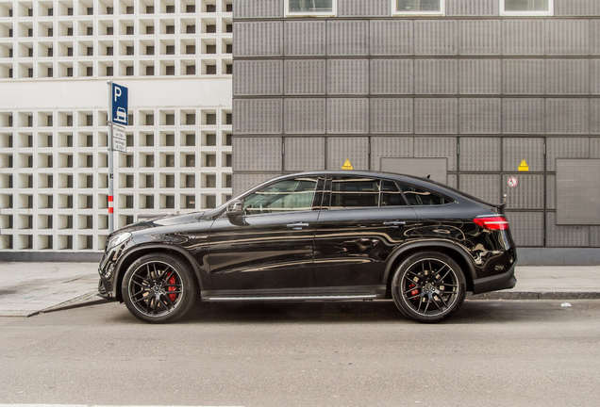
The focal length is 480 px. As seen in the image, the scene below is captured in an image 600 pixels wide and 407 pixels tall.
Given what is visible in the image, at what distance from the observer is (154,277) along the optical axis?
18.3 feet

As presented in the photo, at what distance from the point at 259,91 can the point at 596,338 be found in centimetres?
789

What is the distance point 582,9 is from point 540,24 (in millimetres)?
962

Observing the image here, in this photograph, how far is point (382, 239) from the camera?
17.8 feet

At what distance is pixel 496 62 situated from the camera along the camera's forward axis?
10414 mm

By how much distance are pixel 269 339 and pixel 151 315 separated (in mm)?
1547

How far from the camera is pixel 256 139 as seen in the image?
10562mm

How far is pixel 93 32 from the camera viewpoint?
11.4 metres

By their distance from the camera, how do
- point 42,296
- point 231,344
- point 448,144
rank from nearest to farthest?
point 231,344
point 42,296
point 448,144

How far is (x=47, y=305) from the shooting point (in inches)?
266

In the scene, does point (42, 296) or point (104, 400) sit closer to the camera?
point (104, 400)

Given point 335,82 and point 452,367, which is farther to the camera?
point 335,82

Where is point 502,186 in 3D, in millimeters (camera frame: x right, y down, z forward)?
(4328, -373, 10336)

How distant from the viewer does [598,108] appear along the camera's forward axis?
1032 cm

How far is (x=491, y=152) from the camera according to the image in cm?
1036

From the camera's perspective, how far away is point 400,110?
1046 cm

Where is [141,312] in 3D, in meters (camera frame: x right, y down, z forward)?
(-1.83, 1.26, 5.58)

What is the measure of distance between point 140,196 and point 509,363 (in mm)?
9133

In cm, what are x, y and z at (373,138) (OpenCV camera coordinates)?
(158, -140, 1046)

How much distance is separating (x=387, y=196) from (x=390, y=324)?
1473 millimetres

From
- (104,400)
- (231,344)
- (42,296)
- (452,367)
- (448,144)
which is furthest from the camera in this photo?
(448,144)

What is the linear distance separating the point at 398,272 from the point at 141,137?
796 cm

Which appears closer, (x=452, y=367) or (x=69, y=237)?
(x=452, y=367)
